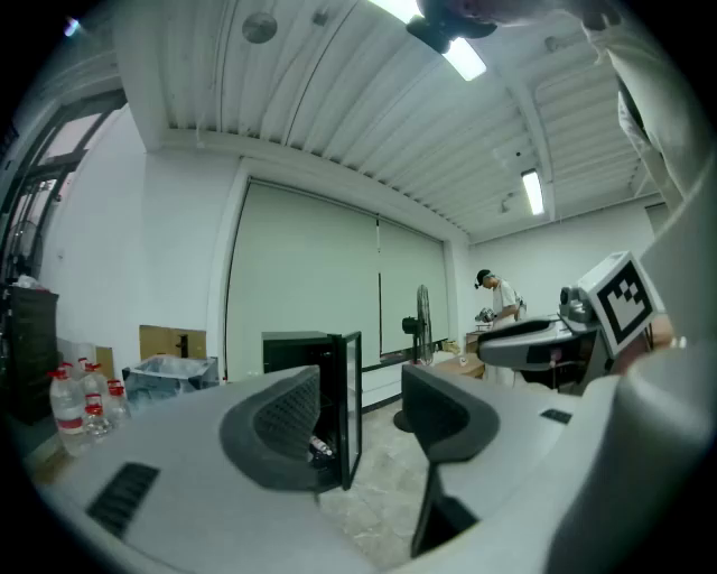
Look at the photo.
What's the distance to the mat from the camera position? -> mat not found
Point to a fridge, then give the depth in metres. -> (295, 345), 0.77 meters
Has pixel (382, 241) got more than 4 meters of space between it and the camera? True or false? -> false
